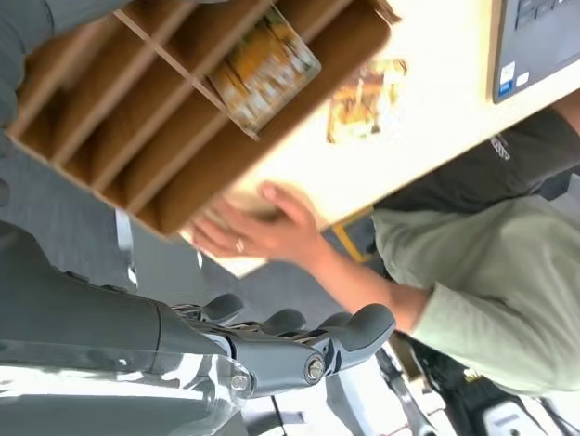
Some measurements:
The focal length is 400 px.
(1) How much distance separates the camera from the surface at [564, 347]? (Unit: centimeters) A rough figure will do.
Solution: Roughly 56 cm
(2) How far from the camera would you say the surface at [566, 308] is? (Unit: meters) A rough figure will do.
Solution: Roughly 0.58 m
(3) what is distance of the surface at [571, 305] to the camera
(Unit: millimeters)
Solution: Roughly 583 mm
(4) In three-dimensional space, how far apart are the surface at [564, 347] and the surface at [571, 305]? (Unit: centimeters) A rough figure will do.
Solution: Roughly 6 cm
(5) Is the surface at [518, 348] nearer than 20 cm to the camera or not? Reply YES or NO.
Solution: NO
